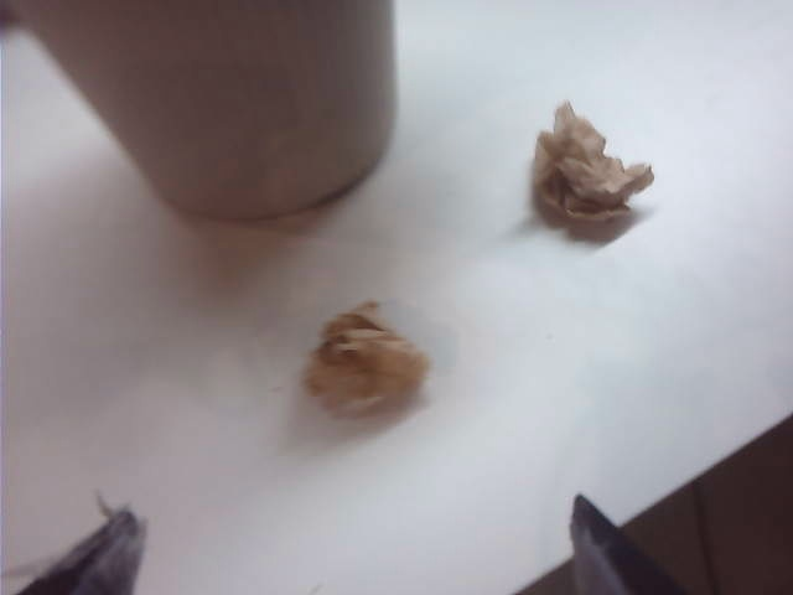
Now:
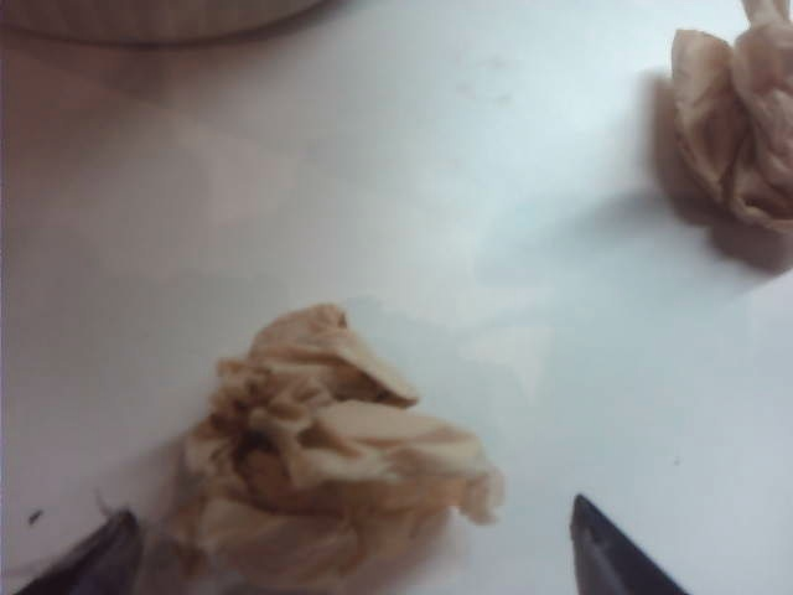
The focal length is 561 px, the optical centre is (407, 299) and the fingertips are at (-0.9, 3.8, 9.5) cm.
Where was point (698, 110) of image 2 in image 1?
[544, 174]
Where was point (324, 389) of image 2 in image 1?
[350, 325]
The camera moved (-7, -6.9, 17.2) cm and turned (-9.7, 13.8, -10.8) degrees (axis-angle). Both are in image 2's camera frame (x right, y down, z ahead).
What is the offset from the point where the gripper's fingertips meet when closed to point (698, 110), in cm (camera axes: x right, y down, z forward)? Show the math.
Match in image 1: (544, 174)
Lens distortion: small
Without the rotation = (544, 174) rotated by (9.7, -13.8, 10.8) degrees = (440, 92)
Shift in x = 440 - 698 = -258 px
Pixels from centre = 440 - 407 = 33 px
Depth = (focal length * move right - pixels from centre * move ahead) / shift = (561 * (-7) - 33 * 17.2) / (-258) = (-3927 - 567.6) / (-258) = -4494.6 / (-258) = 17.4 cm
Right of the camera = (x - centre x) * depth / focal length = (698 - 407) * 17.4 / 561 = 9.0 cm
Down from the camera = (y - centre y) * depth / focal length = (110 - 299) * 17.4 / 561 = -5.9 cm
From the fingertips = (right, down, depth) - fingertips = (9.0, -5.9, 17.4) - (-0.9, 3.8, 9.5) = (9.9, -9.7, 7.9) cm
Is that point where the fingertips would close? no
